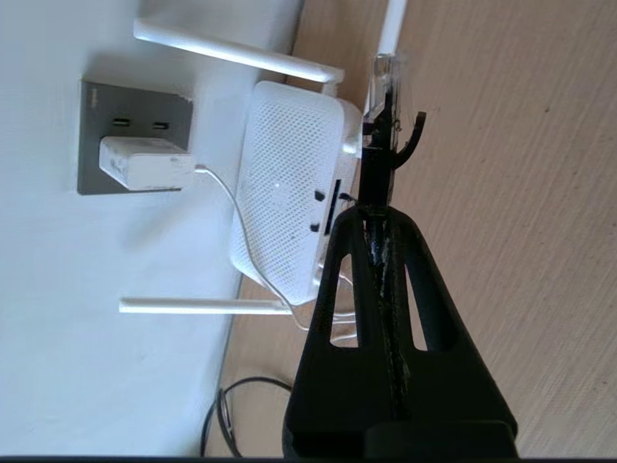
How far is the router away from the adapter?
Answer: 5.0 inches
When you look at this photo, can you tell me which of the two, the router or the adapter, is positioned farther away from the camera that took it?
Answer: the router
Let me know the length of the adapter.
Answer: 2.8 inches
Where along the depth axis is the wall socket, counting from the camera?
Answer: 12.6 inches
